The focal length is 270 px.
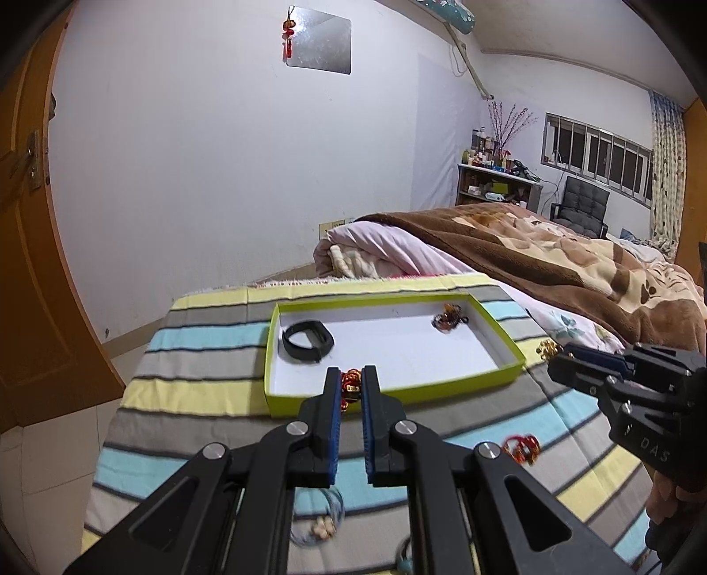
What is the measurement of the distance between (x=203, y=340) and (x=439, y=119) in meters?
2.19

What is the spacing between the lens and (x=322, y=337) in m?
0.32

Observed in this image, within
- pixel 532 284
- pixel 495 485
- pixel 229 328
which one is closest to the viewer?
pixel 495 485

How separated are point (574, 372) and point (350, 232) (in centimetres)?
66.0

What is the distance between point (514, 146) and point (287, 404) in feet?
9.13

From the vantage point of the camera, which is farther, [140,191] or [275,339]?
[140,191]

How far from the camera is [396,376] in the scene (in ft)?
0.93

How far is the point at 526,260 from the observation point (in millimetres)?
626

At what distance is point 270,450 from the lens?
0.06 m

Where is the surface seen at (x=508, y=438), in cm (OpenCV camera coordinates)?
(15.4, 13.0, 20.5)

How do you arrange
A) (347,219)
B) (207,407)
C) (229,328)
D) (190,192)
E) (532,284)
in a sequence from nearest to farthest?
(207,407) < (229,328) < (532,284) < (190,192) < (347,219)

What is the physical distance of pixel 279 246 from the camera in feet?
4.42

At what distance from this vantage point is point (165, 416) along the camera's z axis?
8.40 inches

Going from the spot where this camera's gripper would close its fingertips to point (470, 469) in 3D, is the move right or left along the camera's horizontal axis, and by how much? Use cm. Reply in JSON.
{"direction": "right", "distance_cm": 3.3}

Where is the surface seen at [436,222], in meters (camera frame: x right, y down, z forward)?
(0.257, -0.239, 0.744)

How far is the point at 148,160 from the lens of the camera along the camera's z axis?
2.440 ft

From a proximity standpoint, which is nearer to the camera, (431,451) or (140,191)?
(431,451)

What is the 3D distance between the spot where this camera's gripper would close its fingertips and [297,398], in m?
0.11

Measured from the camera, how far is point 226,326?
1.148 ft

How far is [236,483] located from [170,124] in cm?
122.4

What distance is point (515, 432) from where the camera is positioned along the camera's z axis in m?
0.21

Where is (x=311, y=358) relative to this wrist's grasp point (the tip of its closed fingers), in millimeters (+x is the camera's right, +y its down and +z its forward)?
(-41, 26, 164)

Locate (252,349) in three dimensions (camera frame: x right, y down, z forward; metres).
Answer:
(-0.118, 0.055, 0.314)

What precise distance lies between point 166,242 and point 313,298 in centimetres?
94.5

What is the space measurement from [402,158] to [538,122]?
151.8cm

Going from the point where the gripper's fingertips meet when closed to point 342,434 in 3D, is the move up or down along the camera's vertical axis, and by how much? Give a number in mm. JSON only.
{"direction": "down", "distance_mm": 82}

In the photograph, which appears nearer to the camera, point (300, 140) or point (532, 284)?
point (532, 284)
